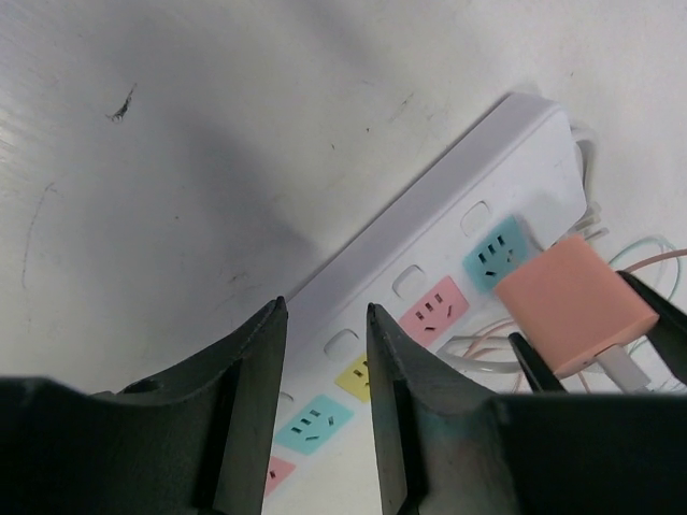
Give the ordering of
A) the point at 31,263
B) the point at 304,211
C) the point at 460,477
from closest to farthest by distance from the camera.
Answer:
the point at 460,477
the point at 31,263
the point at 304,211

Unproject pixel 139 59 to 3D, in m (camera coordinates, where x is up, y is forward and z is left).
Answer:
(0.061, 0.128, 0.063)

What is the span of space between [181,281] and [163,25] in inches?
3.64

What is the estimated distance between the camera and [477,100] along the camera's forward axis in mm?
195

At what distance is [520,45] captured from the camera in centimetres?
19.1

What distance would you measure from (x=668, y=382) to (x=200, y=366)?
0.606 meters

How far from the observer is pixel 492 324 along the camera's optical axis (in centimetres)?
29.9

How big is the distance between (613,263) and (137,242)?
13.80 inches

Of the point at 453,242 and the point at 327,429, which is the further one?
the point at 327,429

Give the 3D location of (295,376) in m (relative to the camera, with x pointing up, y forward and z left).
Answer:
(-0.053, 0.188, 0.022)

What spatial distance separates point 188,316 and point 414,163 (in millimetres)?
123

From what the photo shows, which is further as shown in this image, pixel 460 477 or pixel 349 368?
pixel 349 368

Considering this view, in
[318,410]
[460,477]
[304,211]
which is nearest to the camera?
[460,477]

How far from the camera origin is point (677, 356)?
0.160 meters

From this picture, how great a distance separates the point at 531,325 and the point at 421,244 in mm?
54

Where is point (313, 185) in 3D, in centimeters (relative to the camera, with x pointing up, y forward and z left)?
(3.0, 17.8, 1.3)

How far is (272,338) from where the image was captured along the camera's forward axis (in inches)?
4.74

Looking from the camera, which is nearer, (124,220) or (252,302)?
(124,220)

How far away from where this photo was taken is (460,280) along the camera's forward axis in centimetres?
20.6

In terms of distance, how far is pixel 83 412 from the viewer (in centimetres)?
3.8

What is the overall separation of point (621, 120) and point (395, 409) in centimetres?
26.4

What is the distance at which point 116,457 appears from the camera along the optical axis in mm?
44

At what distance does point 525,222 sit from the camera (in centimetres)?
20.6
